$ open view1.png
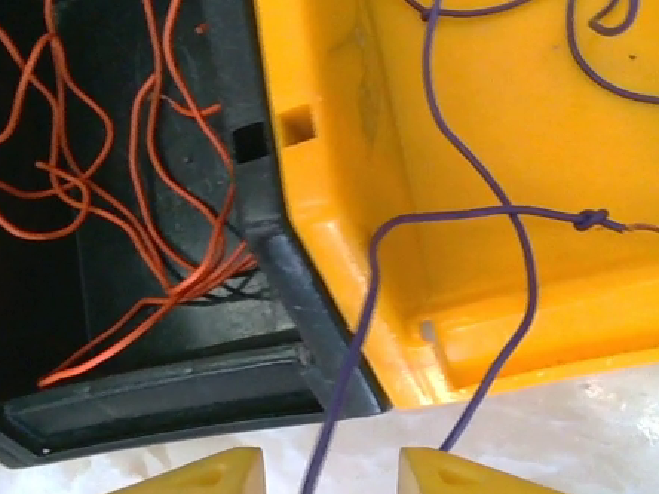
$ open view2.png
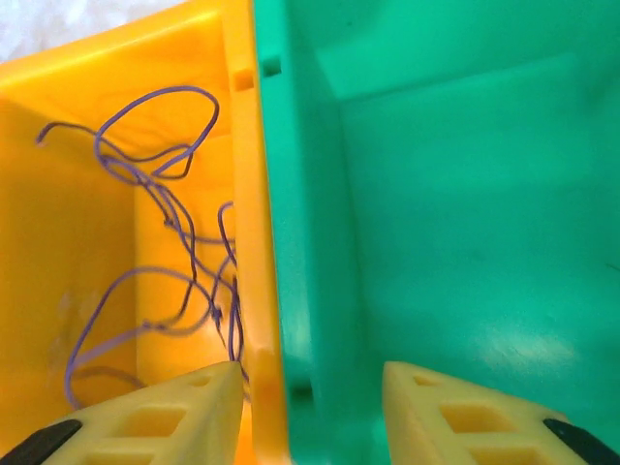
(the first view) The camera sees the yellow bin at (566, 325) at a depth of 12 cm.
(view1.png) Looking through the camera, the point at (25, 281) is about 19 cm away.
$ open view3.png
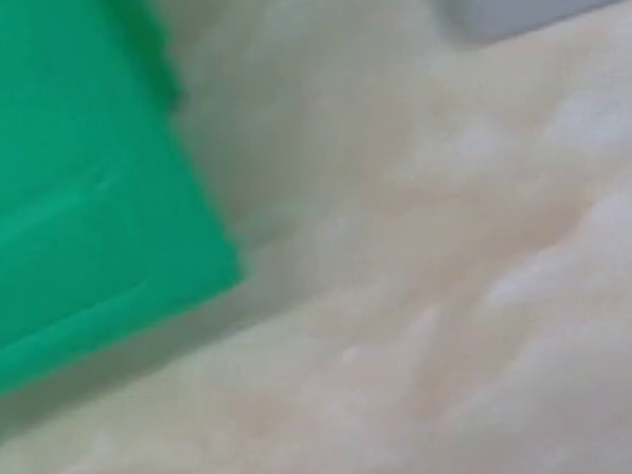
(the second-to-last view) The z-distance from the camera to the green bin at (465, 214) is 16 cm.
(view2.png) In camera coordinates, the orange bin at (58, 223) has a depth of 17 cm.
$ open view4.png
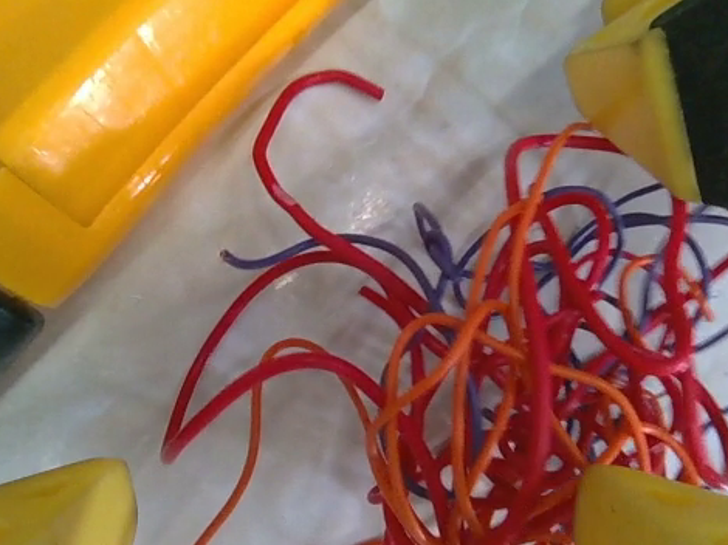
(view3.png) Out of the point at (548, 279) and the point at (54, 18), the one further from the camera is the point at (548, 279).
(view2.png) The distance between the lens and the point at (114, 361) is 18 cm.
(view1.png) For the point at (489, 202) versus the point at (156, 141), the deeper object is the point at (156, 141).
